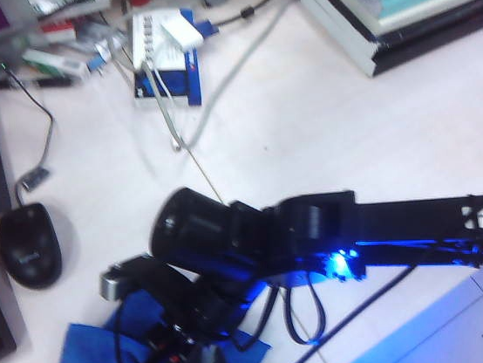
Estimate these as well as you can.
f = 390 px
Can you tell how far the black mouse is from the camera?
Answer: Around 45 cm
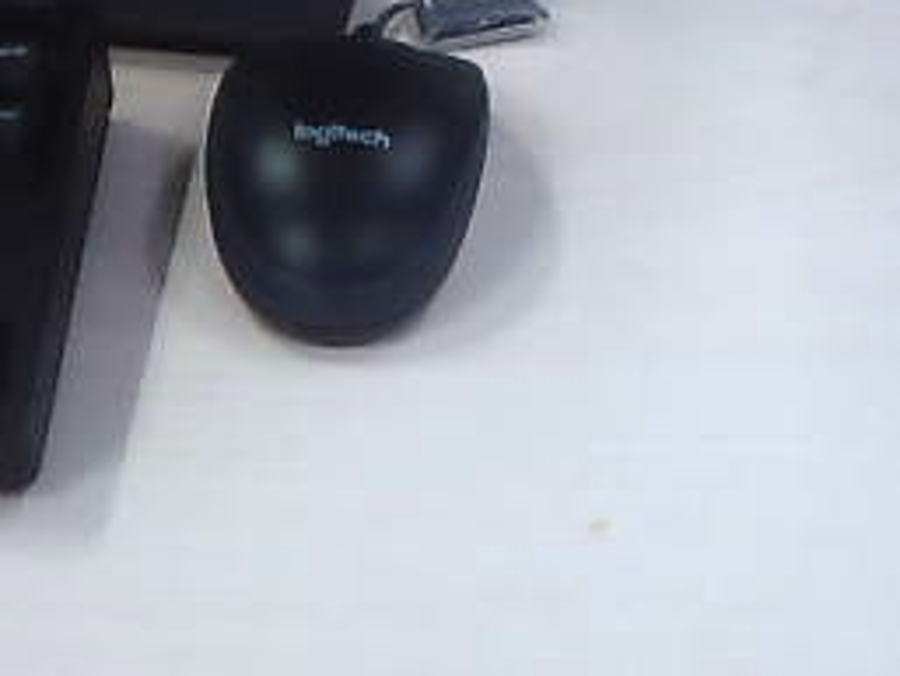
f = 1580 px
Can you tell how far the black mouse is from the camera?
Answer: Around 33 cm
